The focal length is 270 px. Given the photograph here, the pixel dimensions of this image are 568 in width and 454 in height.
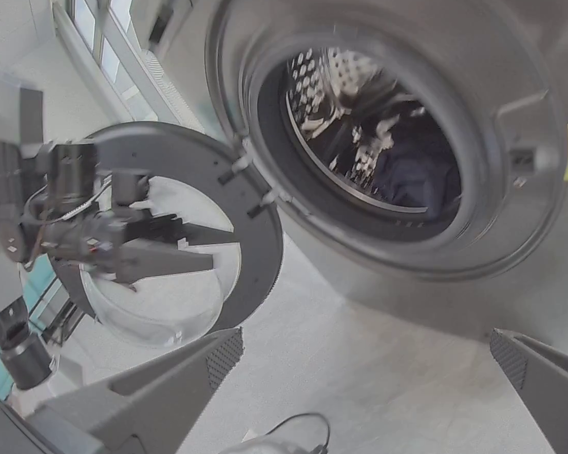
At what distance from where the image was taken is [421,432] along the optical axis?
0.402m

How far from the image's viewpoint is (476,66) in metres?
0.125

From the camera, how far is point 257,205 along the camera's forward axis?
0.458 m

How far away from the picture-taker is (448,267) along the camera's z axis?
1.070 feet

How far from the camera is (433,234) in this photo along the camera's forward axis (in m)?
0.308

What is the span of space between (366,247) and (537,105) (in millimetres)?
357

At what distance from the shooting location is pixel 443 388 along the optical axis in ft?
1.421

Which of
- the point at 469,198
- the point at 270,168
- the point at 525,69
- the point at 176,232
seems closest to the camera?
the point at 525,69

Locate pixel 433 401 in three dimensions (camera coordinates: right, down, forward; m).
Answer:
(0.272, 0.366, 0.429)

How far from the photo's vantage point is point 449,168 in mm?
345

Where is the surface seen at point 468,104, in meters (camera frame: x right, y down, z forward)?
(0.131, -0.091, 0.150)

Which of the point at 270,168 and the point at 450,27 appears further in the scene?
the point at 270,168

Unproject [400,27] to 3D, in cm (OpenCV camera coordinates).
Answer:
(7.4, -14.1, 14.3)

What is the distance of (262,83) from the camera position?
0.942 ft

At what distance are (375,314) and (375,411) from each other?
0.245 meters

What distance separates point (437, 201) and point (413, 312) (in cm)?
30.0

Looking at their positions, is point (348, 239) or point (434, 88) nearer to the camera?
point (434, 88)

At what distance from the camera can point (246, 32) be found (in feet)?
0.799

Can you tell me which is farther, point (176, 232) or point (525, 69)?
point (176, 232)

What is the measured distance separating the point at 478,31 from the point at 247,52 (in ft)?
0.789

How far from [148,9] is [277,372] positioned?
84.0 centimetres

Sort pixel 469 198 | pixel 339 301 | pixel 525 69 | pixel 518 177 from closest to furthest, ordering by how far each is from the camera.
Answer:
1. pixel 525 69
2. pixel 518 177
3. pixel 469 198
4. pixel 339 301

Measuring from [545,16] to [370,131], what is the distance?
0.551 meters
